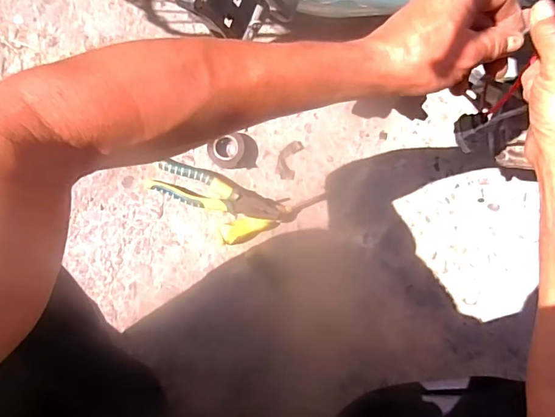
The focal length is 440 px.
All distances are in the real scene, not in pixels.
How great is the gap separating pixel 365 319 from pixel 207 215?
0.969ft

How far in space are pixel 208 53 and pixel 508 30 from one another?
0.24 metres

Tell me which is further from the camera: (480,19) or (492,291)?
(492,291)

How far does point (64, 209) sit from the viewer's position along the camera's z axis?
25.6 centimetres

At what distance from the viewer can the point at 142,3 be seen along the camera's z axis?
67.4 cm

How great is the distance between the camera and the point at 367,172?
70.6 centimetres

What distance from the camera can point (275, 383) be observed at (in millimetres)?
676

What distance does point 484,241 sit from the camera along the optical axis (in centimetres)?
73.5

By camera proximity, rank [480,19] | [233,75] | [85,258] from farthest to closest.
[85,258] → [480,19] → [233,75]

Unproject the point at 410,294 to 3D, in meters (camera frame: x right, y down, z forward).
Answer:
(0.215, 0.138, 0.710)

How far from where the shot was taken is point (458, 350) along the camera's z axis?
2.365 ft

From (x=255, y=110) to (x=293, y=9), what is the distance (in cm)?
23.9

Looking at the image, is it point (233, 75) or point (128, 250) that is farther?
point (128, 250)

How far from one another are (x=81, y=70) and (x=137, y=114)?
4.0cm

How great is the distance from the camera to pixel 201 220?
66.8 centimetres

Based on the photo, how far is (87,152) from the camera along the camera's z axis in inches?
10.99

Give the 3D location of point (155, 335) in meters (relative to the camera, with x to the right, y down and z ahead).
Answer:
(-0.179, 0.186, 0.646)

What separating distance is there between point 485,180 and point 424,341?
28.6 centimetres

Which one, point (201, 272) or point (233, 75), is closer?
point (233, 75)

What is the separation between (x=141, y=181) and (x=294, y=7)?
1.083ft

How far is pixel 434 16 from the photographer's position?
31.8 cm

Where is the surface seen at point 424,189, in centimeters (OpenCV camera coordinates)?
(24.5, -3.1, 73.2)

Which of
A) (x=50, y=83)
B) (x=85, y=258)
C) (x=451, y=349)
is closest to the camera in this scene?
(x=50, y=83)
